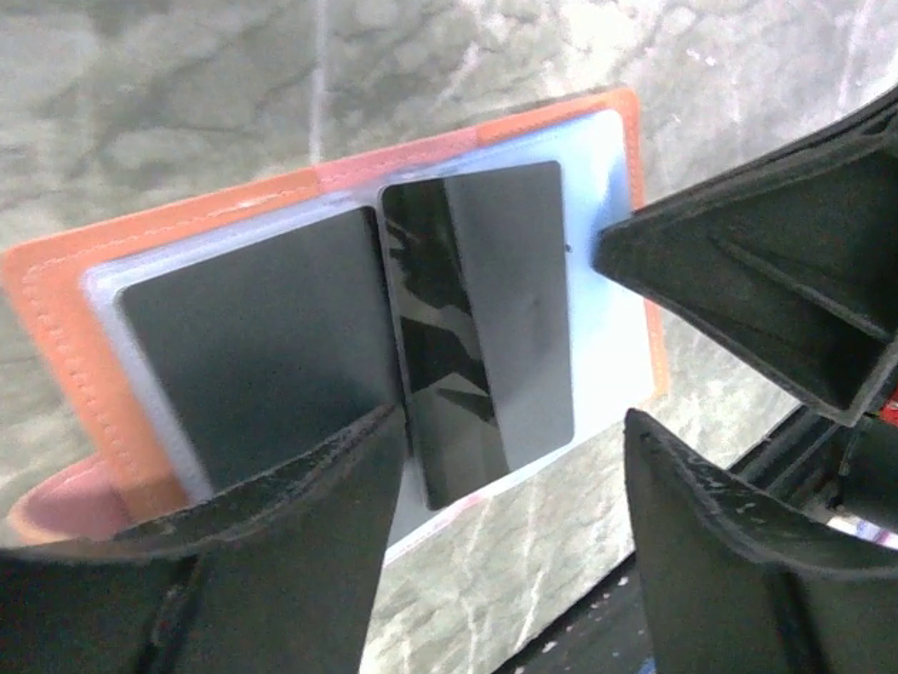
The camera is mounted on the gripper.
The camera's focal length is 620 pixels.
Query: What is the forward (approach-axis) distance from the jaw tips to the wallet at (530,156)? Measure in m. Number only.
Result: 0.066
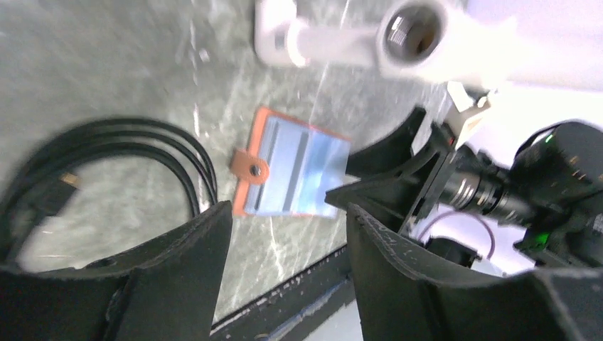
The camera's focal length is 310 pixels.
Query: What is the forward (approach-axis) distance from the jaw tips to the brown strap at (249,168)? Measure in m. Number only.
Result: 0.080
